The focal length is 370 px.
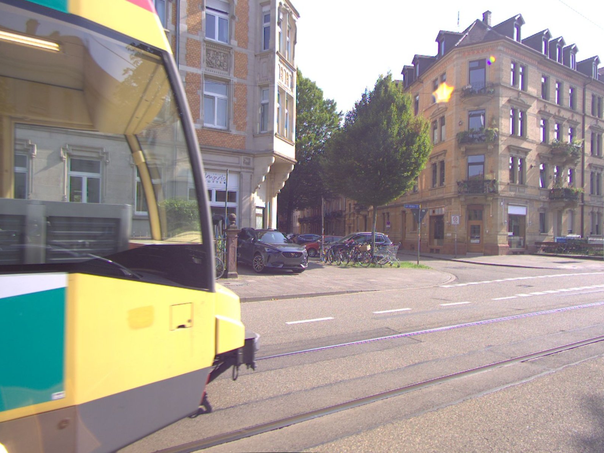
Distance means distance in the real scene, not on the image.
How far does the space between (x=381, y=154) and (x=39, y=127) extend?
1644 cm

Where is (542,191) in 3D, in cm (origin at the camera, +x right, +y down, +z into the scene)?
(2052, -288, 3290)

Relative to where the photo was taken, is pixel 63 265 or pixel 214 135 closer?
pixel 63 265

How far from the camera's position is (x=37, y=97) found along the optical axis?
1.72m

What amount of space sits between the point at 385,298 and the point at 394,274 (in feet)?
17.6

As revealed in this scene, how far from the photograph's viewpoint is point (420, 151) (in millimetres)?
17601

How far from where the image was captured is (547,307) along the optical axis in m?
8.46

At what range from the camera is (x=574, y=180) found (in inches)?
1419

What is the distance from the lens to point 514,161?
1223 inches

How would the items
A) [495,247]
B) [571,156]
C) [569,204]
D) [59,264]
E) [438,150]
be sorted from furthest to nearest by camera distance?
[571,156], [569,204], [438,150], [495,247], [59,264]

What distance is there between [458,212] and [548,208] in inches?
437

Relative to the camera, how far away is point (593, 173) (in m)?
37.7

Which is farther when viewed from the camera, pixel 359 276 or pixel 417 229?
pixel 417 229

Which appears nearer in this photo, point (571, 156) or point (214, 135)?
point (214, 135)

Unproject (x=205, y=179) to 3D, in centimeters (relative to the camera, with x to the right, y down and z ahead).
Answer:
(-111, -52, 421)

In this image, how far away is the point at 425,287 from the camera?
38.4 ft

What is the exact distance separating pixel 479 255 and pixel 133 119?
2799 centimetres

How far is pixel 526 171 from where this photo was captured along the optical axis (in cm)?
3123

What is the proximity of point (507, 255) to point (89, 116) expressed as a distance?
30.7 metres

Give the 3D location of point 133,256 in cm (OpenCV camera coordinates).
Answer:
(-102, 17, 219)

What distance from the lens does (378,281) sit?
41.1 feet

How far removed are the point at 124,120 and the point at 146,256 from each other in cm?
217

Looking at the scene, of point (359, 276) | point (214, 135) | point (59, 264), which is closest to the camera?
point (59, 264)
